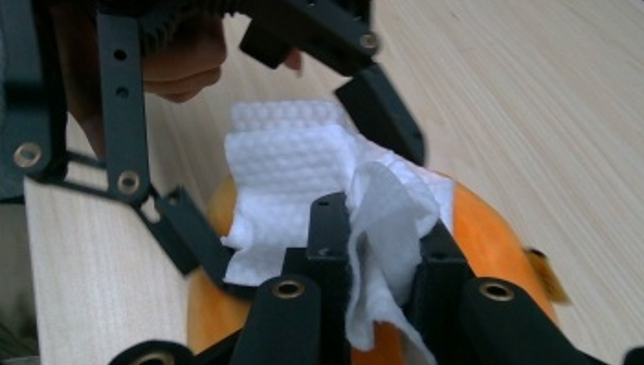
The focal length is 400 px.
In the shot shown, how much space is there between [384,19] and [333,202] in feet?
0.971

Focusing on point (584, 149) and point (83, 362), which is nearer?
point (83, 362)

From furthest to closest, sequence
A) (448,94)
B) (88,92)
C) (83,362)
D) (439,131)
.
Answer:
(448,94)
(439,131)
(83,362)
(88,92)

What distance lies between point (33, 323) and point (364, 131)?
9.62 inches

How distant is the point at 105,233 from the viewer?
203 mm

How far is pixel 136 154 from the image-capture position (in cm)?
10.6

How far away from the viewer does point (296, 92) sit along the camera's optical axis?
280mm

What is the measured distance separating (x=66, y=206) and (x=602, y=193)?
335 millimetres

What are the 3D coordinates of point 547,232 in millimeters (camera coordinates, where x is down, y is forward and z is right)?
(31, 248, 143)

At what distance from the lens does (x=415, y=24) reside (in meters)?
0.347

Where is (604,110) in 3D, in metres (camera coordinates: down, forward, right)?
(-0.059, 0.324, 0.232)

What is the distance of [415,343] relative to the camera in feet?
0.245

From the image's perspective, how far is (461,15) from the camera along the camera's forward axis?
0.368 m

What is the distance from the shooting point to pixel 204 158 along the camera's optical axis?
238 mm

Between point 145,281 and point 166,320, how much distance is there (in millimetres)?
22

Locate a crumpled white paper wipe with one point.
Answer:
[307,176]

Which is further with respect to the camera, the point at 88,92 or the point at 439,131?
the point at 439,131

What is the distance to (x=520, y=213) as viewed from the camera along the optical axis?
25.2 centimetres
